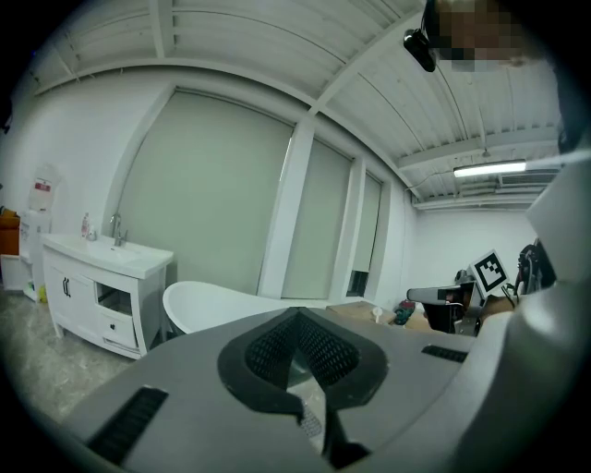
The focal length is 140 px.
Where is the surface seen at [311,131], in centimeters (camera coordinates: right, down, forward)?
(19.7, -127.3, 143.8)

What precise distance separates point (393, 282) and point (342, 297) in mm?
1466

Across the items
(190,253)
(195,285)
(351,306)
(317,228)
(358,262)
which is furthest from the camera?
(358,262)

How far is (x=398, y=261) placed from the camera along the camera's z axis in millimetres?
2353

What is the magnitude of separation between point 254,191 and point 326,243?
1.059 m

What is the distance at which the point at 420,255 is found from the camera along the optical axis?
2.542 m

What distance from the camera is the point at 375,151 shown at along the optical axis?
1.767 meters

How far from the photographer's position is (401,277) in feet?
8.086

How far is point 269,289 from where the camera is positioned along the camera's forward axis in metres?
1.284

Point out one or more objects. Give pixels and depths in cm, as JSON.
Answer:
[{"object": "bathtub", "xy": [212, 309], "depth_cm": 90.5}]

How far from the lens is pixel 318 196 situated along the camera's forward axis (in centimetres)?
167.0

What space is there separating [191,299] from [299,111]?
2.151 metres

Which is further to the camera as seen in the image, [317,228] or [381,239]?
[381,239]

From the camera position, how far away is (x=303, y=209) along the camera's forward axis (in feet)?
5.196

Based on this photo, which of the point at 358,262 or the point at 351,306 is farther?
the point at 358,262

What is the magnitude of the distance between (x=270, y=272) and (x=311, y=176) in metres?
1.214

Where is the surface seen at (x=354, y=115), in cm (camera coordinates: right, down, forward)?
(77.2, -159.3, 140.3)

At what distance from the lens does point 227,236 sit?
1.218 m
